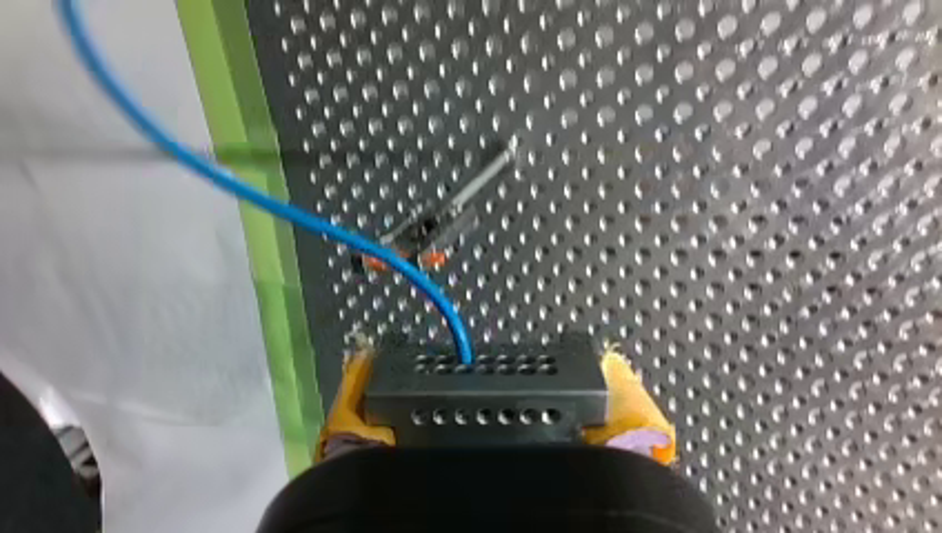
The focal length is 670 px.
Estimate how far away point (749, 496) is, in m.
0.438
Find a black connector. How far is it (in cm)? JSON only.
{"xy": [489, 400], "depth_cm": 11.2}
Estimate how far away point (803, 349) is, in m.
0.387
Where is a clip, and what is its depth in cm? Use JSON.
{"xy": [425, 232], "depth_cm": 29.4}
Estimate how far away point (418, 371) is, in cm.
11.8
